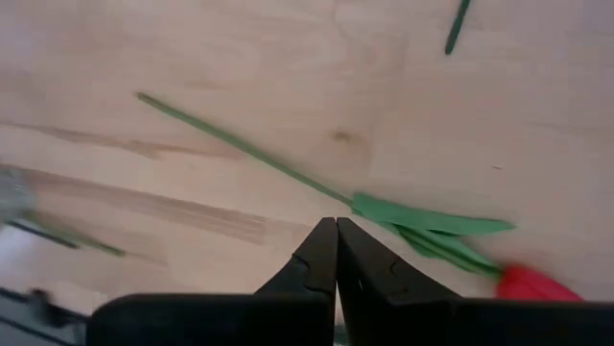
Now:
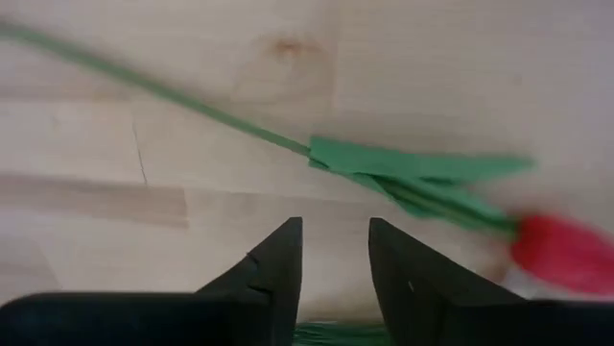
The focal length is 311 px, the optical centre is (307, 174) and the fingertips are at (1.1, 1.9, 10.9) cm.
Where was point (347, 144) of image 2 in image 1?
[379, 200]
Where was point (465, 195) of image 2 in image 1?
[461, 245]
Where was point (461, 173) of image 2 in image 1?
[457, 228]
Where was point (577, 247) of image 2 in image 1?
[543, 290]
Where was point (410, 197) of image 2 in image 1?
[419, 241]
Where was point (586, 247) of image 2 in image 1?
[551, 291]
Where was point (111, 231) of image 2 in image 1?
[211, 241]
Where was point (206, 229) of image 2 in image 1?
[275, 247]
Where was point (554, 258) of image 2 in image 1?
[526, 295]
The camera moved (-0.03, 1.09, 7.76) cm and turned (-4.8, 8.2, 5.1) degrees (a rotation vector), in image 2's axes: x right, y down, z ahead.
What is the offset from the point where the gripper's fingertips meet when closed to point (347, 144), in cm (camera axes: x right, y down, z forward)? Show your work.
In image 1: (379, 200)
Lens distortion: small
With the camera's turn undone = (379, 200) rotated by (4.8, -8.2, -5.1) degrees = (334, 169)
Shift in y = 169 - 144 = 25 px
Pixels from centre = 169 - 174 = -5 px
Depth = (focal length · move down - pixels from centre · move ahead) / shift = (311 · 1.09 - (-5) · 7.76) / 25 = (338.99 - (-38.8)) / 25 = 377.79 / 25 = 15.1 cm
Right of the camera = (x - centre x) · depth / focal length = (347 - 307) · 15.1 / 311 = 1.9 cm
Down from the camera = (y - centre y) · depth / focal length = (144 - 174) · 15.1 / 311 = -1.5 cm
Offset = (right, down, depth) - fingertips = (1.9, -1.5, 15.1) - (1.1, 1.9, 10.9) = (0.8, -3.4, 4.2) cm
Is that point where the fingertips would close? no
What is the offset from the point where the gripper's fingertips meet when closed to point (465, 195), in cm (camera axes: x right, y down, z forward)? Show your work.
In image 1: (461, 245)
Lens distortion: small
With the camera's turn undone = (461, 245) rotated by (4.8, -8.2, -5.1) degrees = (411, 204)
Shift in x = 411 - 465 = -54 px
Pixels from centre = 411 - 307 = 104 px
Depth = (focal length · move right - pixels from centre · move ahead) / shift = (311 · (-0.03) - 104 · 7.76) / (-54) = (-9.33 - 807.04) / (-54) = -816.37 / (-54) = 15.1 cm
Right of the camera = (x - centre x) · depth / focal length = (465 - 307) · 15.1 / 311 = 7.7 cm
Down from the camera = (y - centre y) · depth / focal length = (195 - 174) · 15.1 / 311 = 1.0 cm
Offset = (right, down, depth) - fingertips = (7.7, 1.0, 15.1) - (1.1, 1.9, 10.9) = (6.6, -0.9, 4.2) cm
Is that point where the fingertips would close? no
